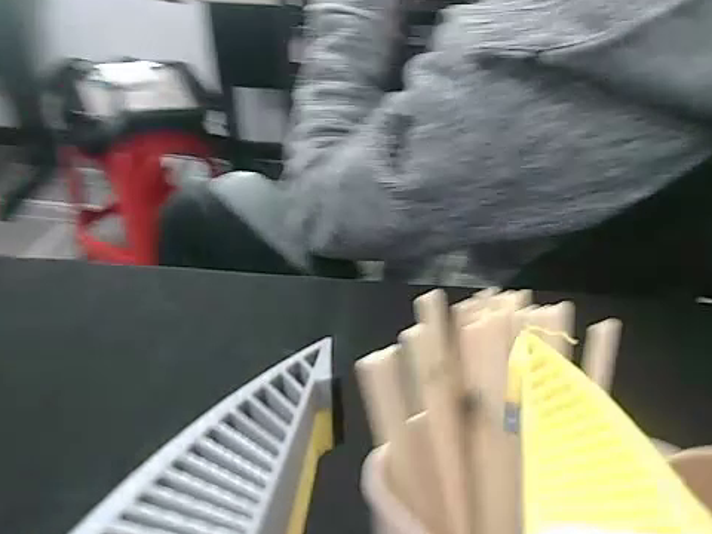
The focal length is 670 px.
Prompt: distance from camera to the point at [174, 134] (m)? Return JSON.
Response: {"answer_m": 1.511}

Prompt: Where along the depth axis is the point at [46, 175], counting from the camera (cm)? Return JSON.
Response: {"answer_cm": 214.5}

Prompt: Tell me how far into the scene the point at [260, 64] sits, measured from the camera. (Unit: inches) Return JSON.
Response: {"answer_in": 68.4}

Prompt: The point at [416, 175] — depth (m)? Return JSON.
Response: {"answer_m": 0.570}

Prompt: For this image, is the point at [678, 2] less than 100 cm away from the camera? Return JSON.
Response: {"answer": true}

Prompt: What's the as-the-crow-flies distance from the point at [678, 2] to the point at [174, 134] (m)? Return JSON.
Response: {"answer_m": 1.241}

